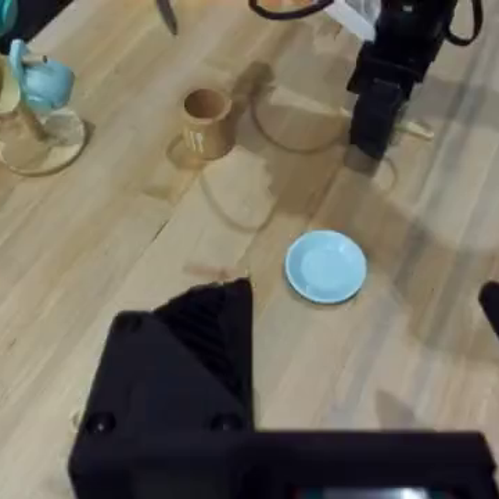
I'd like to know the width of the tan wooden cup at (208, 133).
Side to side, the width of the tan wooden cup at (208, 133) is about 5.1 cm.
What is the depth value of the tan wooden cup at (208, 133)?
The tan wooden cup at (208, 133) is at a depth of 53.5 cm.
